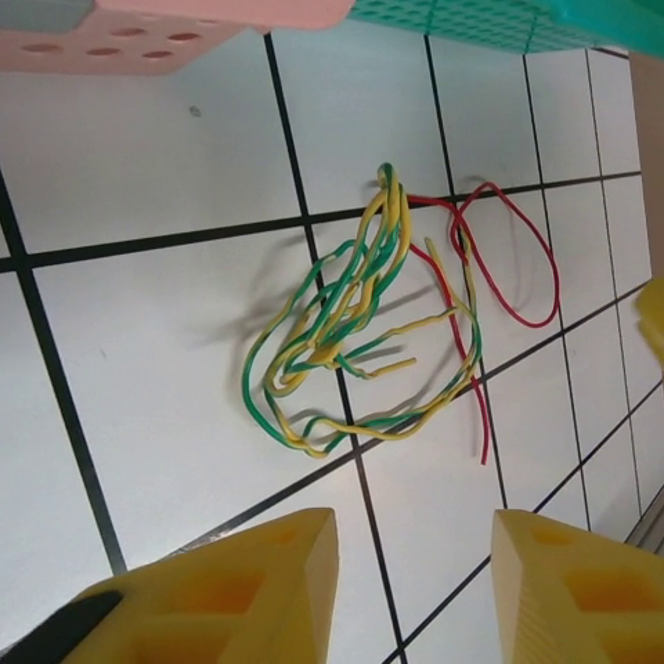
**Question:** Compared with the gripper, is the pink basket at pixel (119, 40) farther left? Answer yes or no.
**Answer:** Yes

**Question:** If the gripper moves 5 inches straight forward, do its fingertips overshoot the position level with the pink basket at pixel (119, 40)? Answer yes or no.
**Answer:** Yes

